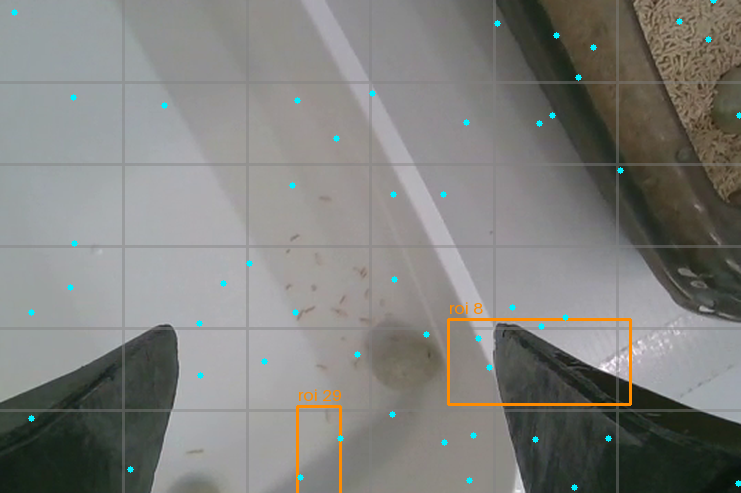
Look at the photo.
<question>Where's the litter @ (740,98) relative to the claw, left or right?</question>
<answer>Right</answer>
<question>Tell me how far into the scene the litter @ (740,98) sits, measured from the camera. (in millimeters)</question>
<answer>298 millimeters</answer>
